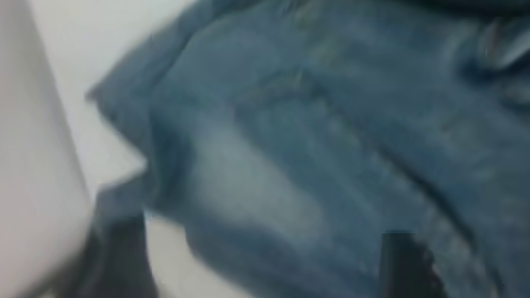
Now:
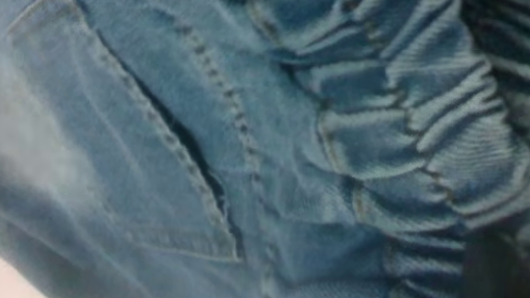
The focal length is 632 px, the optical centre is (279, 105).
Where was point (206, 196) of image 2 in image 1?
[452, 239]
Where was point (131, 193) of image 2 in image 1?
[365, 237]
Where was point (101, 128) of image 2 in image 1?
[329, 183]
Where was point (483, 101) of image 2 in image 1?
out of view
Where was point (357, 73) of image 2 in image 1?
out of view
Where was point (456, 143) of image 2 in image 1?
out of view
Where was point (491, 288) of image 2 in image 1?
on the gripper
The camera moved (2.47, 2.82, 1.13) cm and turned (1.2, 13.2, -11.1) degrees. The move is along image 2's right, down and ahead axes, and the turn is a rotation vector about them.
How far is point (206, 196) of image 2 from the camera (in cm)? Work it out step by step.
Match in image 1: (452, 239)
Lens distortion: small
Corrected for the turn = (452, 239) rotated by (-1.2, -13.2, 11.1) degrees = (274, 265)
Parallax in y = 265 − 196 = 69 px
Pixels from centre = 265 − 105 = 160 px
Depth = (focal length × move down − pixels from centre × move ahead) / parallax = (632 × 2.82 − 160 × 1.13) / 69 = (1782.24 − 180.8) / 69 = 1601.44 / 69 = 23.2 cm
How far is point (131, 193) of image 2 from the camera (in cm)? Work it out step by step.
Match in image 1: (365, 237)
Lens distortion: small
Corrected for the turn = (365, 237) rotated by (-1.2, -13.2, 11.1) degrees = (191, 251)
Parallax in x = 191 − 131 = 60 px
Pixels from centre = 191 − 279 = -88 px
Depth = (focal length × move right − pixels from centre × move ahead) / parallax = (632 × 2.47 − (-88) × 1.13) / 60 = (1561.04 − (-99.44)) / 60 = 1660.48 / 60 = 27.7 cm
